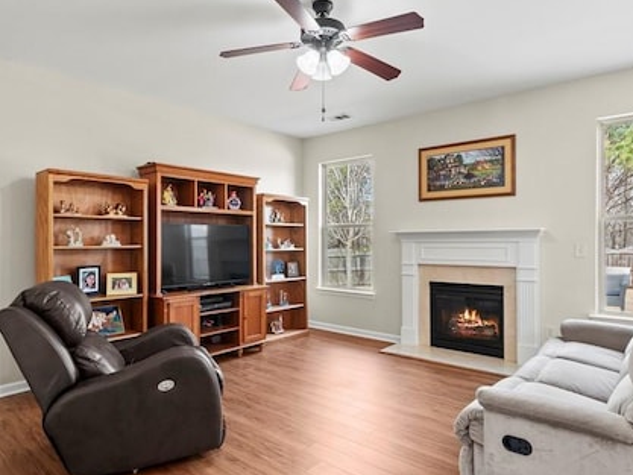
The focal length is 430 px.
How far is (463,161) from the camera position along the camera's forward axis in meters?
4.91

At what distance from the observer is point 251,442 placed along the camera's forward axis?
2718 millimetres

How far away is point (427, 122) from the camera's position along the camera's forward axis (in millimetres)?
5192

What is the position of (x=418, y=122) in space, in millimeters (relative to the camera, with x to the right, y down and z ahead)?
(1231, -1409, 5275)

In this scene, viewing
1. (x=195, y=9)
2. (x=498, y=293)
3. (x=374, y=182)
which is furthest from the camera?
(x=374, y=182)

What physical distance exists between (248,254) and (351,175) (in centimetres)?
194

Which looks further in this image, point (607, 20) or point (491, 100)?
point (491, 100)

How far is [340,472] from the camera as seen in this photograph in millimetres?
2388

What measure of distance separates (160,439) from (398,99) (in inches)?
155

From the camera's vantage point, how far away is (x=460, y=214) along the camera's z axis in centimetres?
495

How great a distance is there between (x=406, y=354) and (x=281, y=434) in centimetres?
230

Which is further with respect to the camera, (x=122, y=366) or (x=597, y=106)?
(x=597, y=106)

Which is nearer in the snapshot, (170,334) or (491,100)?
(170,334)

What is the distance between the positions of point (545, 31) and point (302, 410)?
3318 millimetres

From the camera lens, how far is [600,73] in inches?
157

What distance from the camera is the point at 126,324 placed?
4216 millimetres

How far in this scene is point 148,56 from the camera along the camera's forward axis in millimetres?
3515

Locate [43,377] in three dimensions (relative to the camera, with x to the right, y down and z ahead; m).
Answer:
(-1.42, 0.73, 2.18)

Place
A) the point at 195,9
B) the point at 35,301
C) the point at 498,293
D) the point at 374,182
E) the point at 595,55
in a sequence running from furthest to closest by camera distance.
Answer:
the point at 374,182, the point at 498,293, the point at 595,55, the point at 195,9, the point at 35,301

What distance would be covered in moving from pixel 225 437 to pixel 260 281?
2.63 metres

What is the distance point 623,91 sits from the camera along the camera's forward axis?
154 inches

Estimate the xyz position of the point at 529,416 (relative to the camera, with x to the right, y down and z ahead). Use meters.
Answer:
(0.90, 0.76, 1.85)

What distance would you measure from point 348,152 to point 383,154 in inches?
21.8
